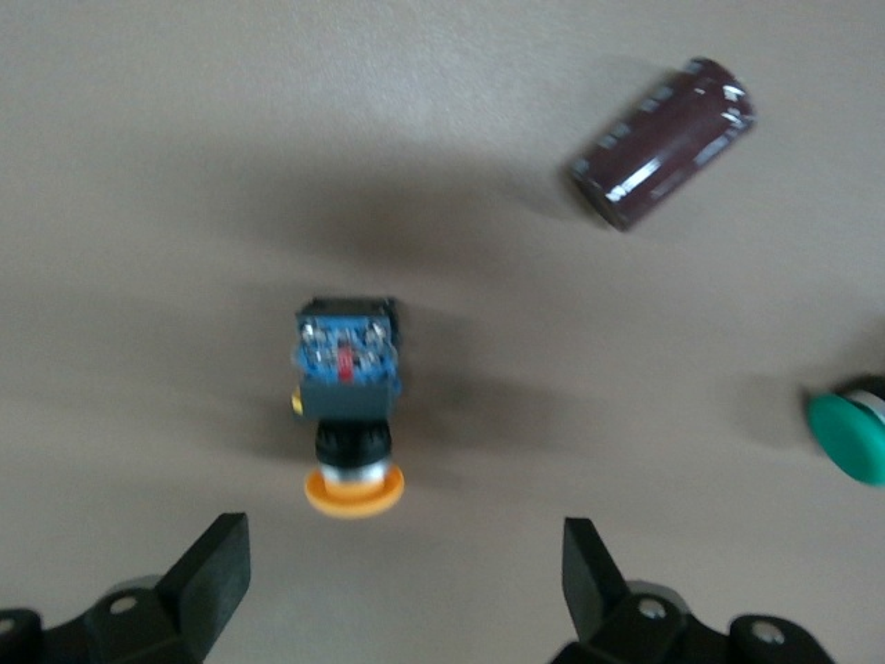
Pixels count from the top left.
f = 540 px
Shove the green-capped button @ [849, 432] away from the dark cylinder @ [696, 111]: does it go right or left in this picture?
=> right
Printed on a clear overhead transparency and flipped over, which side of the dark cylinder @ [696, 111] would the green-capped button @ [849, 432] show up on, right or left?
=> left
